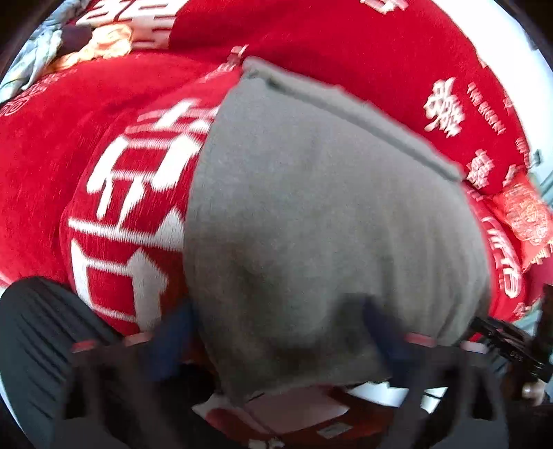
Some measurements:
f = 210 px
[request] Please give distance of point column 406, row 109 from point column 179, row 192. (in millimeters) Answer in JSON.
[reply] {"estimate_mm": 606}
[request] Would point column 182, row 310 be more than 200 mm from the camera in this shot? Answer in JSON.
[reply] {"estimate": false}
[request] Work out how far point column 164, row 109 is from the camera's viewpoint. (in millimeters) Answer in JSON.
[reply] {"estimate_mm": 151}
[request] Point column 179, row 192 — depth? (in millimeters) Answer in JSON.
[reply] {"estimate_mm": 115}
[request] Which has the lower depth value, point column 406, row 109 or point column 180, row 236? Answer in JSON.
[reply] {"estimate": "point column 180, row 236"}
[request] Find the depth of point column 277, row 331. (in millimeters) Answer in JSON.
[reply] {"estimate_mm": 108}
[request] Find the distance between point column 246, row 202 and the camera. (in millimeters) Answer in JSON.
[reply] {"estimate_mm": 121}
